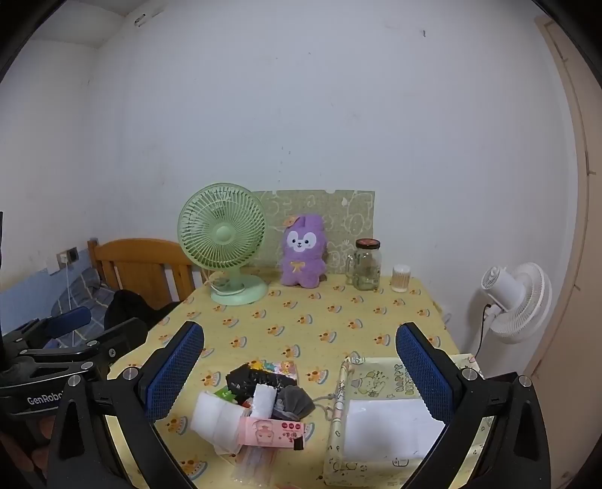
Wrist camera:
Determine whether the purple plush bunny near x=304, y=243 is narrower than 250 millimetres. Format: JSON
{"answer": true}
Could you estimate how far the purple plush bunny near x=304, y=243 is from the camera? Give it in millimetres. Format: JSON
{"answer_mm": 680}
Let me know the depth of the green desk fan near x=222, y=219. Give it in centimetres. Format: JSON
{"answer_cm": 49.9}
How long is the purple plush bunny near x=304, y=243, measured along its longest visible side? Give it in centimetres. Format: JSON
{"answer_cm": 22.2}
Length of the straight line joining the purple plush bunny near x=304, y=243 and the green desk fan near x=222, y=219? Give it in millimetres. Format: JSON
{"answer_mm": 264}
